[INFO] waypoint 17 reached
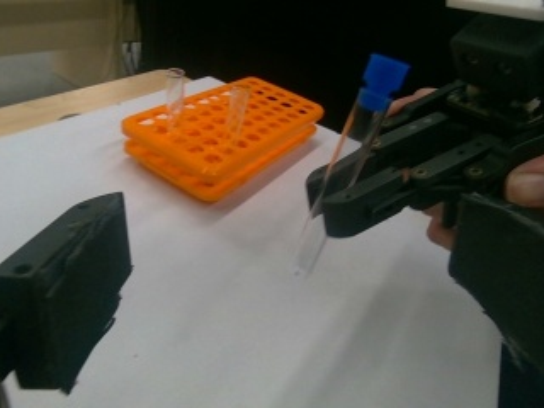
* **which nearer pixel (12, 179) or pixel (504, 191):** pixel (504, 191)
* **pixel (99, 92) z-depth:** 0.542 m
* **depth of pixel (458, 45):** 0.180 m
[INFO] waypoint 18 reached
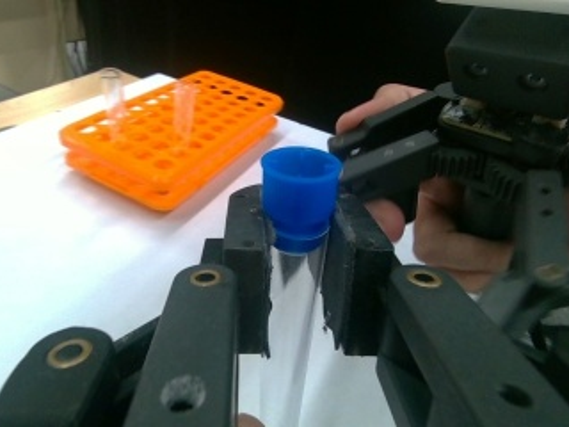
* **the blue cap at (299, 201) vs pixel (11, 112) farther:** pixel (11, 112)
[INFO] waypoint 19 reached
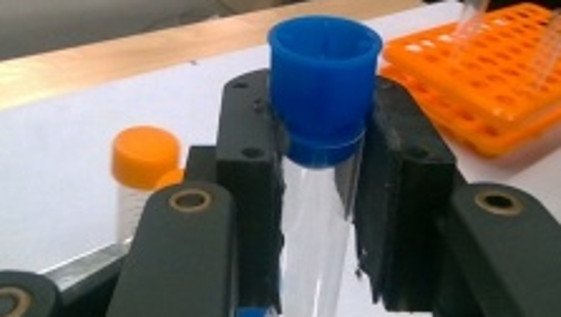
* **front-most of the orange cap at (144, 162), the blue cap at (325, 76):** the blue cap
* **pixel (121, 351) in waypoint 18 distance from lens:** 0.066 m
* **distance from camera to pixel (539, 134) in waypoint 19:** 0.439 m
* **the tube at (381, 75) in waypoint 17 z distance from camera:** 0.152 m
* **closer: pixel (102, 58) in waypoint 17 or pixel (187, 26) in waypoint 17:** pixel (187, 26) in waypoint 17
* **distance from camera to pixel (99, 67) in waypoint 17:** 1.763 m
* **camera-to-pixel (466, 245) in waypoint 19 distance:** 0.071 m
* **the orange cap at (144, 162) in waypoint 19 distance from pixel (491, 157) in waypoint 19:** 0.329 m
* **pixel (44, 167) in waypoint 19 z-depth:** 0.336 m
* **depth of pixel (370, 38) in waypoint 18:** 0.923 m
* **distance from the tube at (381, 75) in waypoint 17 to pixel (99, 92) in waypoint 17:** 0.509 m
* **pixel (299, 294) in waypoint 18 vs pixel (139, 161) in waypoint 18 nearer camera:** pixel (299, 294) in waypoint 18
